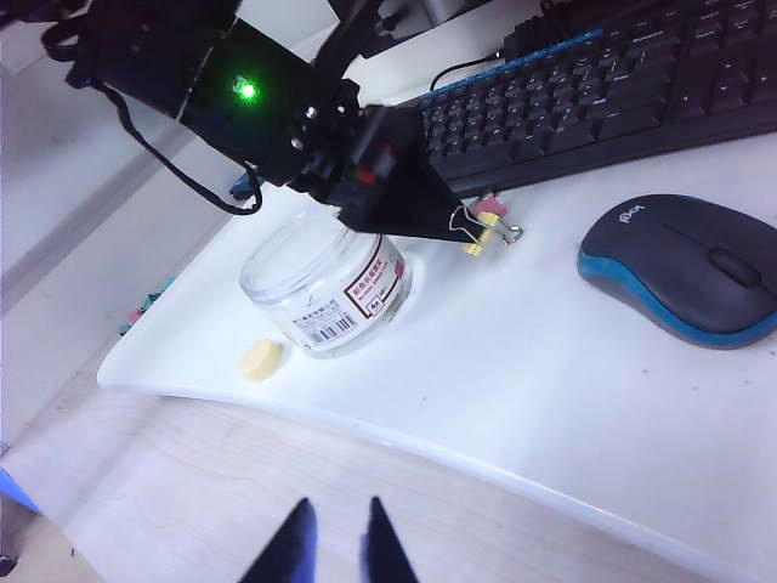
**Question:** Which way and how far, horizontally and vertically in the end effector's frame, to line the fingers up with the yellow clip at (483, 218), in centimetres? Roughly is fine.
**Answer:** Right: 6 cm and down: 6 cm

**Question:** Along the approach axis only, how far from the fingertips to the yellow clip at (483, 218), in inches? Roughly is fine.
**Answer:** 10 in

